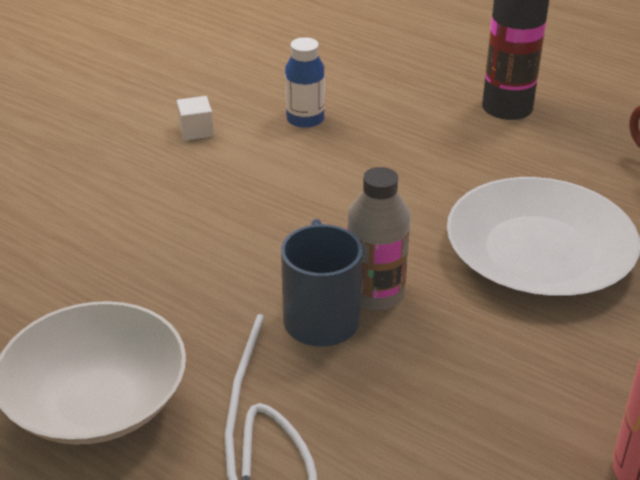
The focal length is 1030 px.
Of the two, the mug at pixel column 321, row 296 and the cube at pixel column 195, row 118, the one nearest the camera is the mug.
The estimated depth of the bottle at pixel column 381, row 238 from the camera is 89 centimetres.
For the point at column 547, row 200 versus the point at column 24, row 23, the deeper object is the point at column 24, row 23.
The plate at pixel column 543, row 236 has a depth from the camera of 101 centimetres.
